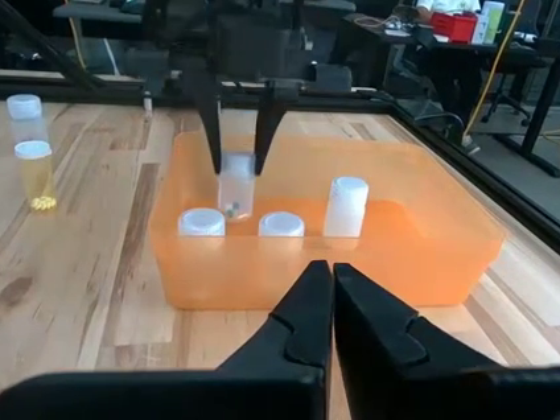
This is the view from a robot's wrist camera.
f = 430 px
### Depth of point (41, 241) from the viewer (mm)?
366 mm or so.

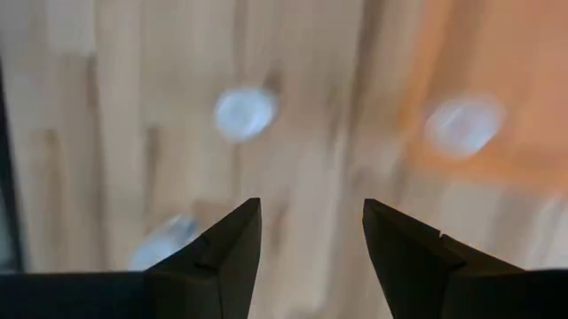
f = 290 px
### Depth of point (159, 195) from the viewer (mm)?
273 mm or so.

